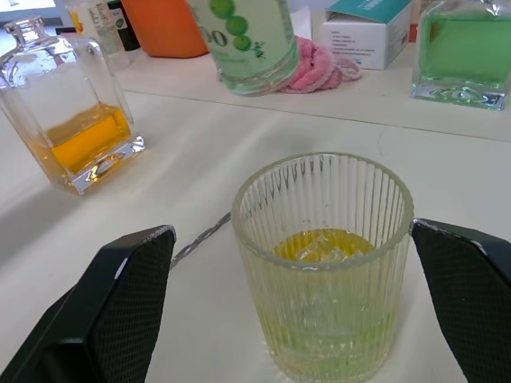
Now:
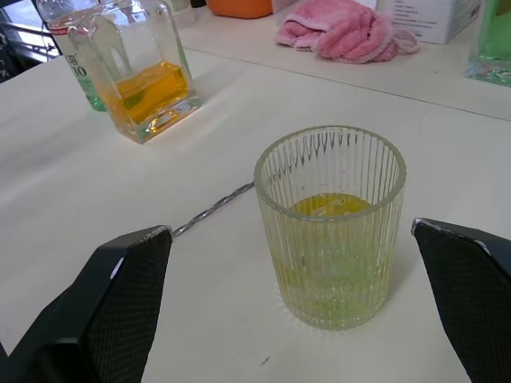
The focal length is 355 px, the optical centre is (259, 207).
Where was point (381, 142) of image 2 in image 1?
[371, 165]
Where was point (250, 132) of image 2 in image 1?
[204, 171]
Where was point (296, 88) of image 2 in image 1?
[246, 122]
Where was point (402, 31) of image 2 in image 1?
[343, 59]
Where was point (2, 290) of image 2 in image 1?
out of view
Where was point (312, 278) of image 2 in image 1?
[314, 336]
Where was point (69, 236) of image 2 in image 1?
out of view
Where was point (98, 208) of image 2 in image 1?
[33, 276]
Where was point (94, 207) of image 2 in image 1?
[27, 276]
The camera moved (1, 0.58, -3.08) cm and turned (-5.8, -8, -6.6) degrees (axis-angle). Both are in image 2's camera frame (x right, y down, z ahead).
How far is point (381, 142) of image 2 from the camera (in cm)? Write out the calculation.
Match in image 1: (371, 165)
Lens distortion: small
Corrected for the turn = (371, 165) rotated by (5.8, 8, 6.6) degrees = (437, 142)
Parallax in x = 437 - 381 = 56 px
Pixels from centre = 437 - 259 = 178 px
Depth = (focal length · move right - pixels from centre · move ahead) / parallax = (355 · 1 - 178 · (-3.08)) / 56 = (355 - (-548.24)) / 56 = 903.24 / 56 = 16.1 cm
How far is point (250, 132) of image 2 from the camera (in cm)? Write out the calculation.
Match in image 1: (204, 171)
Lens distortion: small
Corrected for the turn = (204, 171) rotated by (5.8, 8, 6.6) degrees = (260, 132)
Parallax in x = 260 - 250 = 10 px
Pixels from centre = 260 - 259 = 1 px
Depth = (focal length · move right - pixels from centre · move ahead) / parallax = (355 · 1 - 1 · (-3.08)) / 10 = (355 - (-3.08)) / 10 = 358.08 / 10 = 35.8 cm
